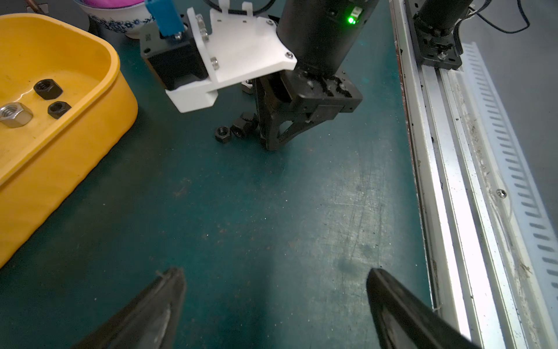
The camera depth at the spot at x=468, y=60 is 0.33 metres.
Checking the spot at x=108, y=301 against the spot at x=352, y=29, the one with less depth is the spot at x=352, y=29.
In this image, the depth of the spot at x=463, y=13 is roughly 0.32 metres.
Straight-line distance, the spot at x=108, y=301 to the spot at x=463, y=13: 0.58 metres.
The range offset of the spot at x=488, y=261 beyond the spot at x=232, y=35 is 0.06 metres.
Measured from the camera, the spot at x=503, y=23 is 0.39 metres away.
As the crow flies, the spot at x=503, y=23 to the spot at x=468, y=60 is 0.17 metres.
